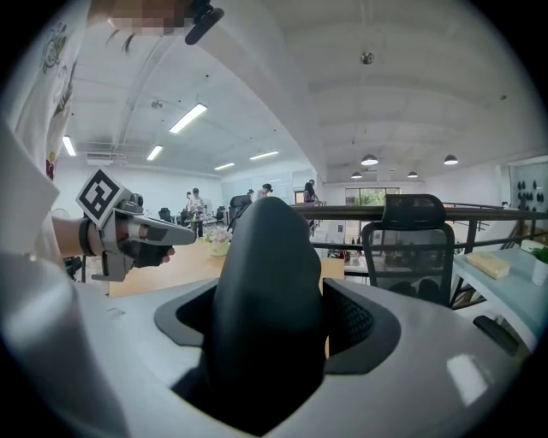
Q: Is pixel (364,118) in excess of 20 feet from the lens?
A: no
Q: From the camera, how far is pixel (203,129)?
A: roughly 10.7 feet
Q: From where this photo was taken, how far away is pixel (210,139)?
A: roughly 12.6 feet
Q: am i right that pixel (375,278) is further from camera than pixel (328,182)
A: no
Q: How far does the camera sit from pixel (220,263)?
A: roughly 2.1 feet
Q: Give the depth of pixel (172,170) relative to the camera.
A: roughly 14.5 feet
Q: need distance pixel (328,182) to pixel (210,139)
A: roughly 18.2 feet
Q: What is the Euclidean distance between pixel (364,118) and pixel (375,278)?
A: roughly 13.9 feet
